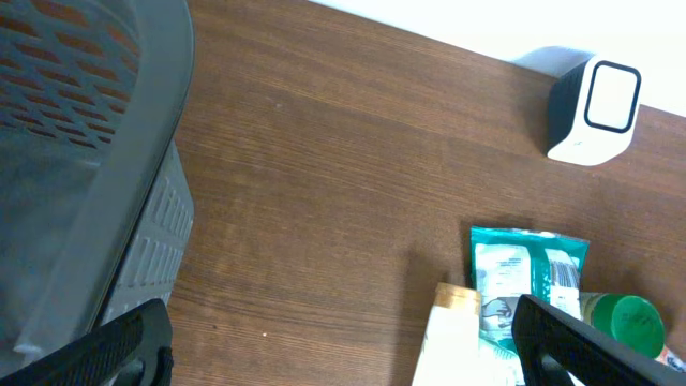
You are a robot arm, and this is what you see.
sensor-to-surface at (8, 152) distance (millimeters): 334
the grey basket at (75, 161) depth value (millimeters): 348
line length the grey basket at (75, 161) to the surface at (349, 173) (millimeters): 291
